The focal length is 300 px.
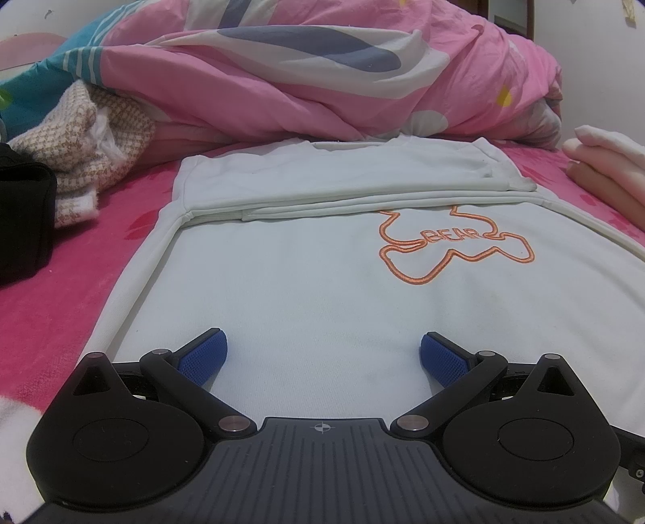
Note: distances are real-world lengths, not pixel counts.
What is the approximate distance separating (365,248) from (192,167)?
0.260 m

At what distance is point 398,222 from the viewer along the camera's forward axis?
0.780ft

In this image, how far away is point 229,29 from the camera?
0.304 m

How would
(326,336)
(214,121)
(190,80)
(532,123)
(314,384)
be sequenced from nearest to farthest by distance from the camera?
(314,384) → (326,336) → (190,80) → (214,121) → (532,123)

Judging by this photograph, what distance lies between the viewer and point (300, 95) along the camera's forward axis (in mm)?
390

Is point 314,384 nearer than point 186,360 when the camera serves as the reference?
No

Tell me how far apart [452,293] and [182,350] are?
14.5 centimetres

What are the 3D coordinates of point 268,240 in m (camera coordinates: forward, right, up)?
(0.217, -0.041, 0.018)

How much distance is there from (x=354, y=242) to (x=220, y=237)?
10.0 cm

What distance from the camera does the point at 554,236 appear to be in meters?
0.224

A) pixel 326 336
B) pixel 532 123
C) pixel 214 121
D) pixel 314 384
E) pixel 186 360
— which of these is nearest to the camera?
pixel 186 360

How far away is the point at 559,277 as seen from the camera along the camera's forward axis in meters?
0.177

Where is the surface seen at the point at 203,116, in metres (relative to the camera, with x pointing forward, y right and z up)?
(0.370, -0.174, 0.212)

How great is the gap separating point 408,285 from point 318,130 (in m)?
0.329

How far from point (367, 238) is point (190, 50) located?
0.363m

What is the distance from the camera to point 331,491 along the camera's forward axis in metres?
0.044

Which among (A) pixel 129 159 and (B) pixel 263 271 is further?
(A) pixel 129 159

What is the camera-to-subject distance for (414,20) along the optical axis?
371 millimetres

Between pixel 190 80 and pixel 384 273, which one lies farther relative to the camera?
pixel 190 80

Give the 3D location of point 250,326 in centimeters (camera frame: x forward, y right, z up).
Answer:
(15.0, -3.8, -3.1)

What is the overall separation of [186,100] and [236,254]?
29.0 centimetres

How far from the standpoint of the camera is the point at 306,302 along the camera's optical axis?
0.542 ft

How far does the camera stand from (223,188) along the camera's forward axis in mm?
262
